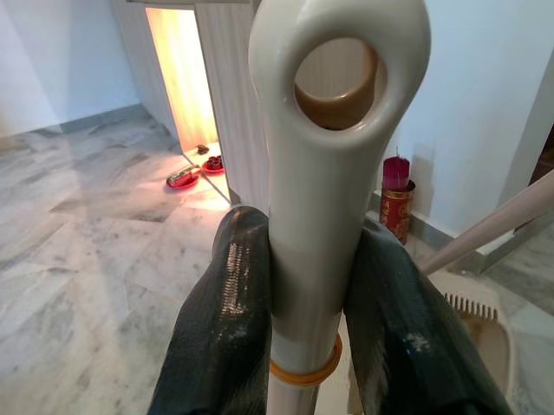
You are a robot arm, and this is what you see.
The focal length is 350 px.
How far away from the viewer does the cream broom handle at [322, 217] sit?
A) 7 cm
B) 4 cm
Answer:
A)
Does the camera see pixel [464, 105] from a shorter distance than pixel [531, 102]?
A) No
B) Yes
Answer:
A)
What is the depth value of pixel [99, 257]?
A) 220 cm
B) 390 cm
C) 124 cm
Answer:
C)
What's the depth of pixel [505, 63] in this frame?
A) 139 cm
B) 78 cm
Answer:
B)
Estimate depth: pixel [537, 396].
A) 40 cm
B) 76 cm
C) 145 cm
Answer:
B)
Pixel [504, 176] or pixel [408, 205]: which one is nearer the camera?
A) pixel [504, 176]
B) pixel [408, 205]
Answer:
A)
how far is it pixel [537, 396] to pixel [504, 176]
A) 50 cm
B) 30 cm
Answer:
A)
